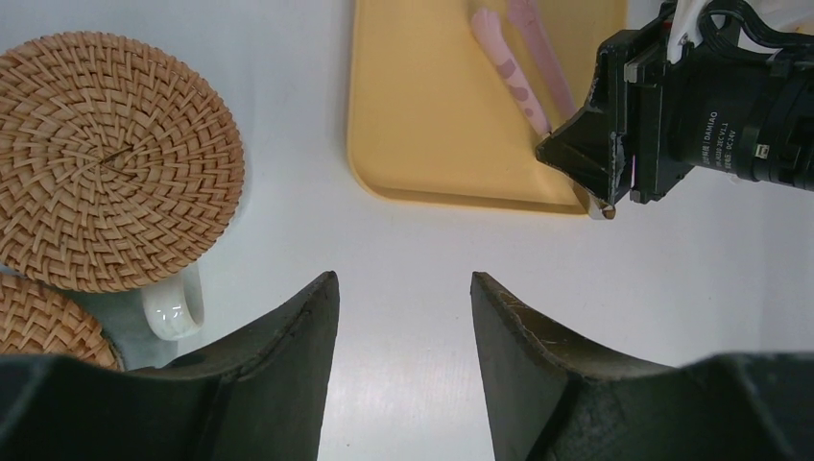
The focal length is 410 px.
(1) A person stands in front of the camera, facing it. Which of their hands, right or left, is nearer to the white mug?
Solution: Right.
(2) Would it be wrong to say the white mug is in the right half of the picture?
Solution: Yes.
